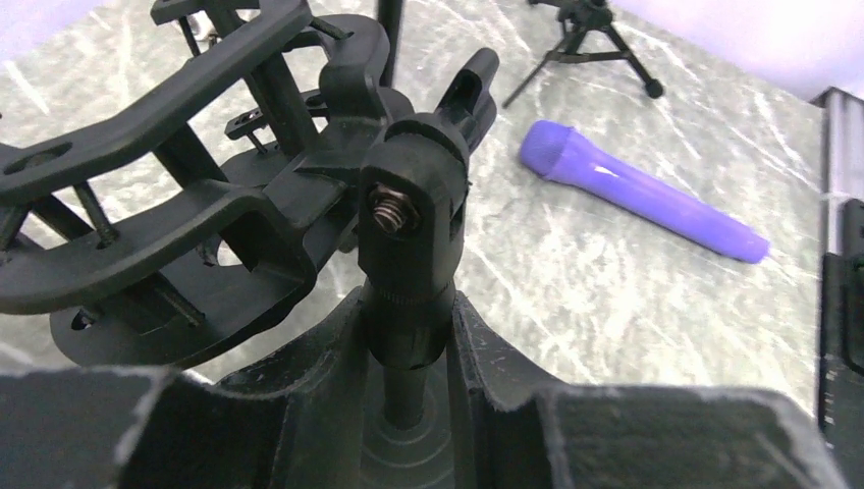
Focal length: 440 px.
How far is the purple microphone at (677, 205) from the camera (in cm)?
38.9
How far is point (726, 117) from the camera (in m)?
0.496
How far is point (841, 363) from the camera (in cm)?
37.1
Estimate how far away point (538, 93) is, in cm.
45.3
